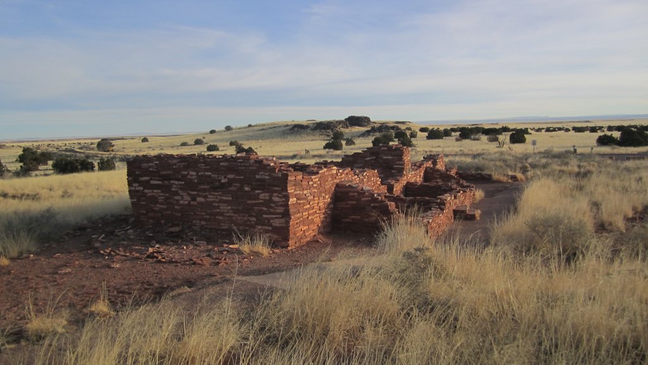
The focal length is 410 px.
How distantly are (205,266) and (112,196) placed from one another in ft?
33.8

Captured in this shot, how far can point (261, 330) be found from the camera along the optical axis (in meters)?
3.79

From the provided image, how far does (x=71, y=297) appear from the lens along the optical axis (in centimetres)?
549

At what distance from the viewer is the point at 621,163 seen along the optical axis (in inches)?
789

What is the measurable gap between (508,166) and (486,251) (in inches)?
746

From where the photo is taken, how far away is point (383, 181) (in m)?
13.2

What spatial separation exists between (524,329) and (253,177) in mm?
5850

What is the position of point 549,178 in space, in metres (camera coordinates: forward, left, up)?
(15.84, -8.64, 0.16)

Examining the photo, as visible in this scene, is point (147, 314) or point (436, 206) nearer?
point (147, 314)

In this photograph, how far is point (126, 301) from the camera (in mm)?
5191

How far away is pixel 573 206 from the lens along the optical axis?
32.8 feet

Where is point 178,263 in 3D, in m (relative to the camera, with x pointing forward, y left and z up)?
(6.93, 2.44, -1.35)

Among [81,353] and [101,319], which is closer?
[81,353]

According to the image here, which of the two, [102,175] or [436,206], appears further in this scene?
[102,175]

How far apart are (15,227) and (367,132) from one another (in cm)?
5897

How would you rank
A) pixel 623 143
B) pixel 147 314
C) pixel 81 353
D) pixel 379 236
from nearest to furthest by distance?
pixel 81 353, pixel 147 314, pixel 379 236, pixel 623 143

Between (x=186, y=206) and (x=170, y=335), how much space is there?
5836mm

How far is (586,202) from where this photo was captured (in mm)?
10523

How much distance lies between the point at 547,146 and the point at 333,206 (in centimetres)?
3469

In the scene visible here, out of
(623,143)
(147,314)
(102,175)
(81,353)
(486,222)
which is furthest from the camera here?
(623,143)

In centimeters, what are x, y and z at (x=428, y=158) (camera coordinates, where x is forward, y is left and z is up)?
(1825, -462, 108)

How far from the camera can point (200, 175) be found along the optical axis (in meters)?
8.70

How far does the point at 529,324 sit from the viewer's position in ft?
11.8
